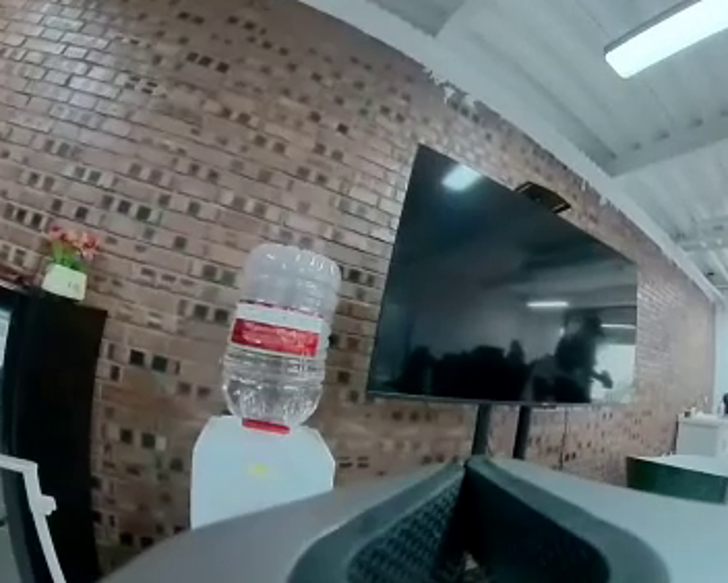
> Which object lies further away from the lens, the point at (338, 46) or the point at (522, 445)? Answer in a sentence.
Between the point at (522, 445) and the point at (338, 46), the one that lies farther from the camera is the point at (338, 46).
> Which object lies further away from the lens, the point at (617, 263) or the point at (458, 42)? Answer in a sentence.
Between the point at (458, 42) and the point at (617, 263), the one that lies farther from the camera is the point at (458, 42).
> Which object lies further away from the lens, the point at (596, 428) or the point at (542, 385)? Answer in a sentence.
Between the point at (542, 385) and the point at (596, 428), the one that lies farther from the camera is the point at (596, 428).
> The point at (538, 220) — depth? Measure in centimeters. Answer in a sentence.
The point at (538, 220) sits 98.3 centimeters from the camera.
> So how far is the point at (458, 42) from the point at (542, 385)? Measure in centimeters. Answer in a sentence.
Measured point to point, the point at (458, 42) and the point at (542, 385) are 202.8 centimeters apart.
